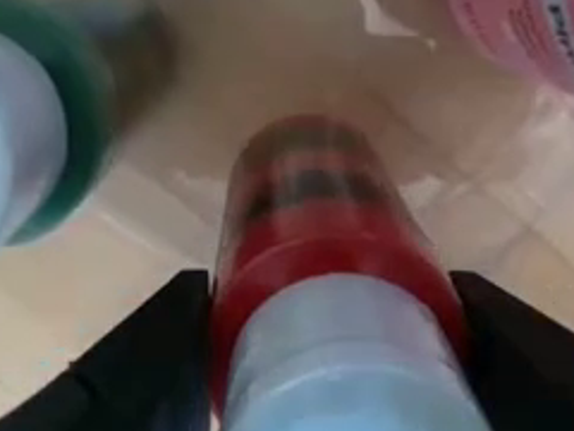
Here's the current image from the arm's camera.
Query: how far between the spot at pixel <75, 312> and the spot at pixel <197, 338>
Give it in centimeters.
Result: 11.3
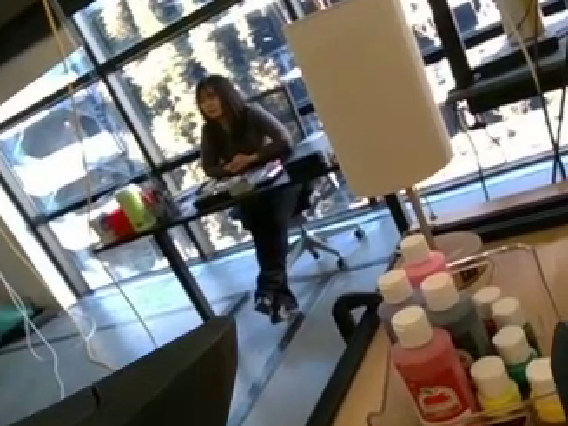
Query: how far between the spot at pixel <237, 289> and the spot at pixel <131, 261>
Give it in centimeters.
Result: 124.6
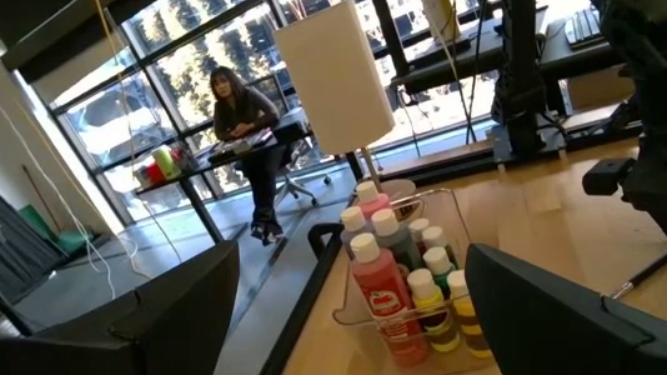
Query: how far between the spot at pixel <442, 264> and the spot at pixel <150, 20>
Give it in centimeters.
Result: 405.3
